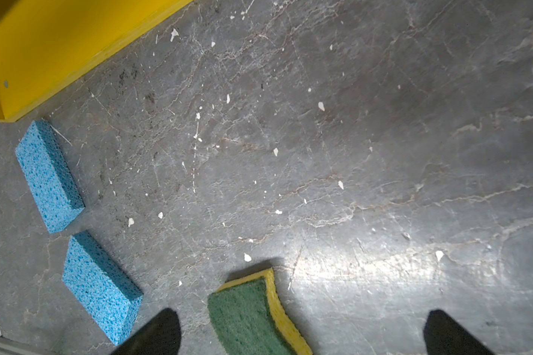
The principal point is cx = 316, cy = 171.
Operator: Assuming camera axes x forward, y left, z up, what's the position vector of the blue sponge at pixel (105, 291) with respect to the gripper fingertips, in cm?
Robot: (20.9, 23.6, -7.9)
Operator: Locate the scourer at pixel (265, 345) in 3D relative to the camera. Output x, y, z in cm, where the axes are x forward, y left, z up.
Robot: (20.8, 3.1, -13.1)
